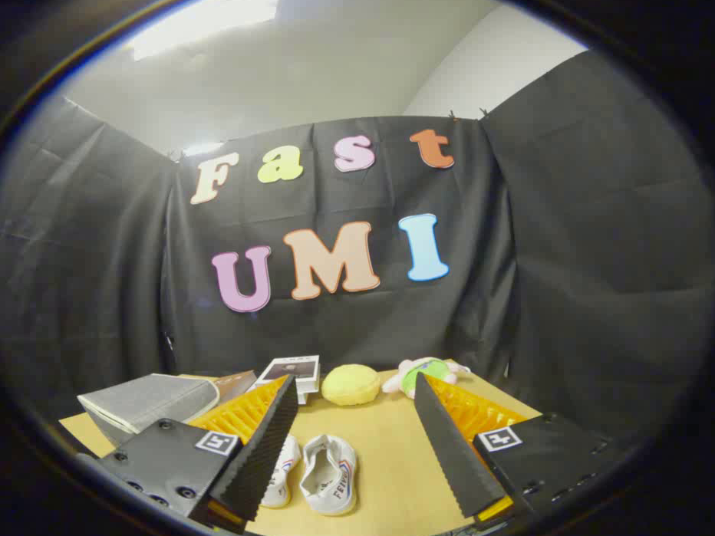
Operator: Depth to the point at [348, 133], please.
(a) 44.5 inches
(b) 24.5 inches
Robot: a
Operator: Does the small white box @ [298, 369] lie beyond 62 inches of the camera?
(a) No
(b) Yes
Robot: a
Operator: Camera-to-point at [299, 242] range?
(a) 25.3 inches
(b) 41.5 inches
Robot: b
